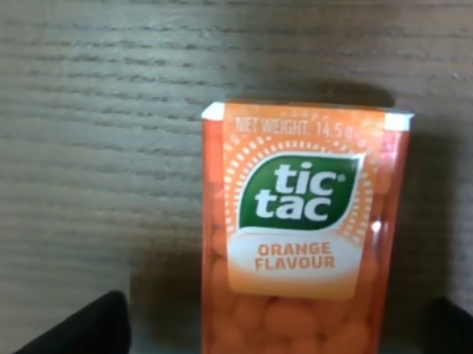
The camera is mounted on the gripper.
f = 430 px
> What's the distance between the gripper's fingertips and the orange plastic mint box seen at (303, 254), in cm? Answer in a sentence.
The orange plastic mint box seen at (303, 254) sits 2.6 cm from the gripper's fingertips.
